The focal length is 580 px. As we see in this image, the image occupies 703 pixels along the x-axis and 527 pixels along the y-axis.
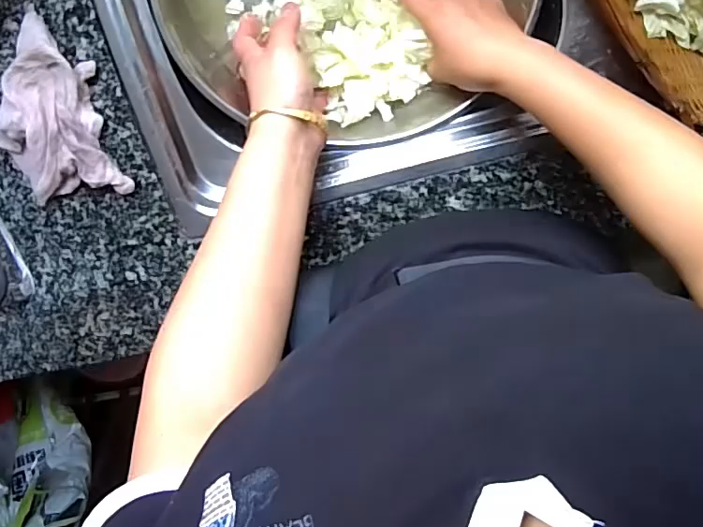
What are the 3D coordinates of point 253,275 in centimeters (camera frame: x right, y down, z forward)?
(-6.2, 0.7, 36.1)

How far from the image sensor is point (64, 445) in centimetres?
109.2

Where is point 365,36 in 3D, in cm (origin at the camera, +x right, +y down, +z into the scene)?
(1.1, -18.9, 45.7)

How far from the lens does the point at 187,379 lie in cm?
34.1

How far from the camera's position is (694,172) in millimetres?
292

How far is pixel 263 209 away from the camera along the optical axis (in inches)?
14.98

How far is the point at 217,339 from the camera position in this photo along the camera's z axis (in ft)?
1.138

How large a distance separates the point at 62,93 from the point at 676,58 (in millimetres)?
522

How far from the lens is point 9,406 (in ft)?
3.753

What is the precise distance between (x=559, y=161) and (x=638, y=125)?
0.517ft

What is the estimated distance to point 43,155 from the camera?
42.4 centimetres

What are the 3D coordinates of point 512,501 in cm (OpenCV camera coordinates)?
(5.3, 8.1, 17.8)

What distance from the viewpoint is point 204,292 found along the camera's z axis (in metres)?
0.363

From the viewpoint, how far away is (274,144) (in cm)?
38.9
